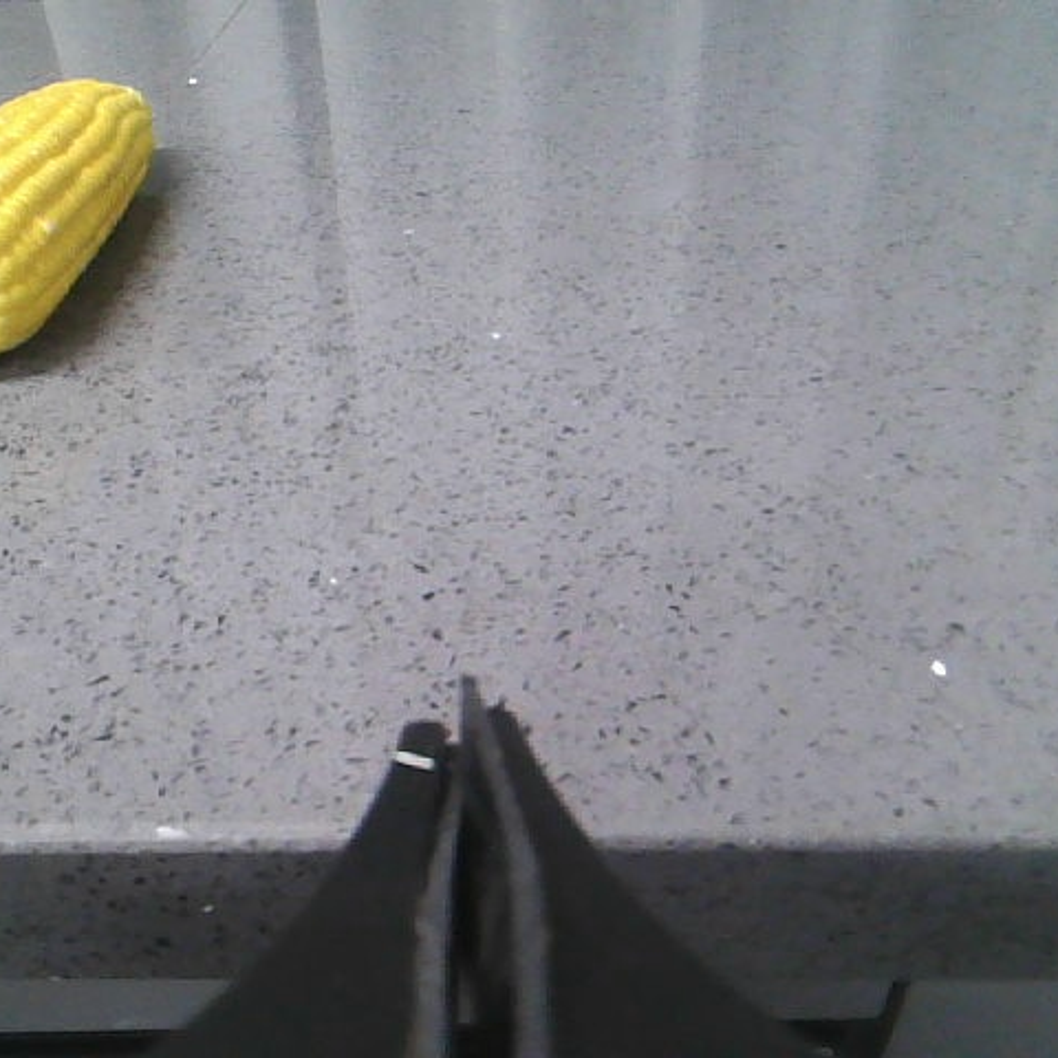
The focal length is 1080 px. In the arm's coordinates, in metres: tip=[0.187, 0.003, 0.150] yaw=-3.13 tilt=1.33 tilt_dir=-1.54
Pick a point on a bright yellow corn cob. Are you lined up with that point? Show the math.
Bright yellow corn cob: at (3, 217)
Where the gripper would land, going straight down: (497, 1028)
Error right in the picture ≈ -0.114 m
Error up in the picture ≈ 0.189 m
Picture right, in the arm's axes = (cos(yaw), sin(yaw)) = (cos(-3.13), sin(-3.13)) = (-1.000, -0.012)
Picture up, in the arm's axes = (-sin(yaw), cos(yaw)) = (0.012, -1.000)
Move = error right × picture right + error up × picture up = -0.114 × (-1.000, -0.012) + 0.189 × (0.012, -1.000) = (0.116, -0.188) m
Target = tip + move = (0.187, 0.003) + (0.116, -0.188) = (0.303, -0.185) m
Length of the move = √(0.116² + (-0.188)²) = 0.221 m
Lined up (within 0.02 m)? 0.221 ≥ 0.02, so no
